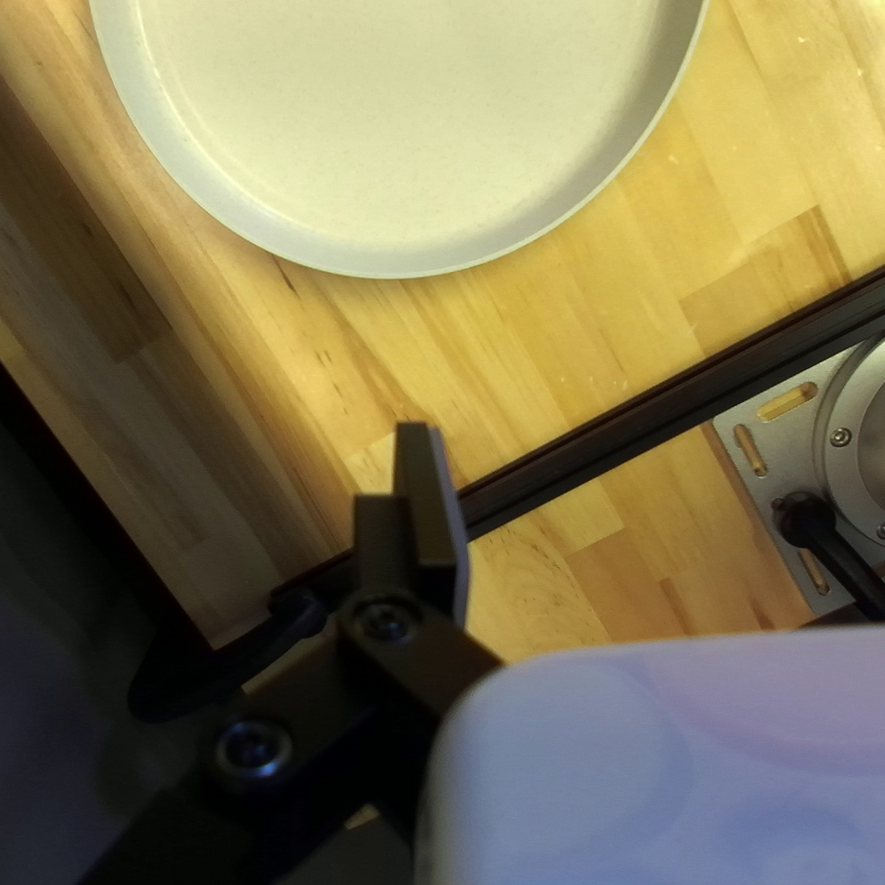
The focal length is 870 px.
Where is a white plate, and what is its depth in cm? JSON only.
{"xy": [389, 133], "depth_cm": 38.2}
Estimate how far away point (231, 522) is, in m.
0.46
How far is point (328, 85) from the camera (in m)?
0.38
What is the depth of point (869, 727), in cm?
7.0
